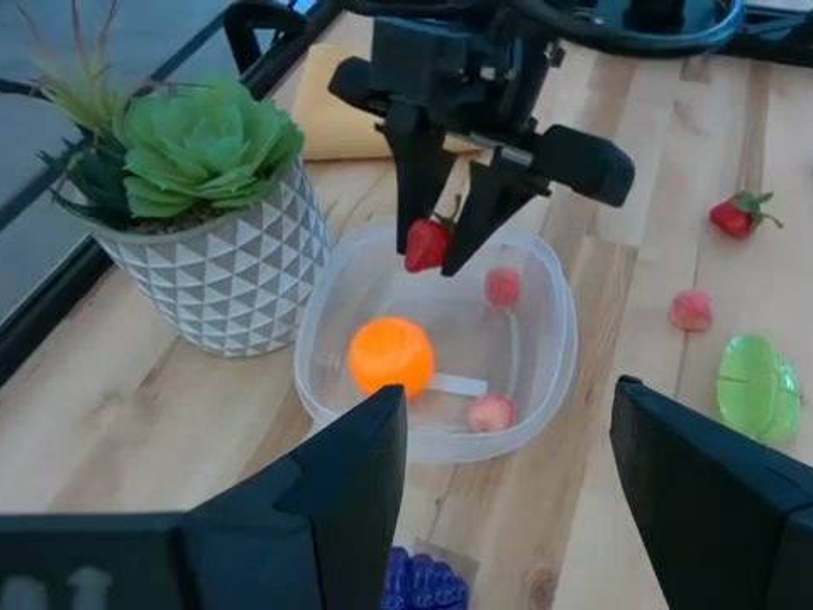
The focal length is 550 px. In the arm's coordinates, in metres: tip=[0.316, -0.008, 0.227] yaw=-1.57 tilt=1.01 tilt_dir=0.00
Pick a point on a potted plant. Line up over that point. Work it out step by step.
Potted plant: at (205, 202)
Spot straight below the gripper: below the picture
Offset right in the picture ≈ -0.150 m
Offset up in the picture ≈ 0.182 m
Picture right, in the arm's axes = (cos(yaw), sin(yaw)) = (cos(-1.57), sin(-1.57)) = (0.001, -1.000)
Picture up, in the arm's axes = (-sin(yaw), cos(yaw)) = (1.000, 0.001)
Move = offset right × picture right + offset up × picture up = -0.150 × (0.001, -1.000) + 0.182 × (1.000, 0.001) = (0.182, 0.150) m
Goal = tip + move = (0.316, -0.008) + (0.182, 0.150) = (0.498, 0.142) m
Length of the move = √(0.182² + 0.150²) = 0.236 m
Lined up before the move (within 0.02 m)? 0.236 ≥ 0.02, so no
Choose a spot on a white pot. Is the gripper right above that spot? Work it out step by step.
White pot: at (210, 263)
Spot straight below the gripper: below the picture
Offset right in the picture ≈ -0.150 m
Offset up in the picture ≈ 0.159 m
Picture right, in the arm's axes = (cos(yaw), sin(yaw)) = (cos(-1.57), sin(-1.57)) = (0.001, -1.000)
Picture up, in the arm's axes = (-sin(yaw), cos(yaw)) = (1.000, 0.001)
Move = offset right × picture right + offset up × picture up = -0.150 × (0.001, -1.000) + 0.159 × (1.000, 0.001) = (0.159, 0.150) m
Goal = tip + move = (0.316, -0.008) + (0.159, 0.150) = (0.475, 0.142) m
Length of the move = √(0.159² + 0.150²) = 0.219 m
Lined up (within 0.02 m)? 0.219 ≥ 0.02, so no
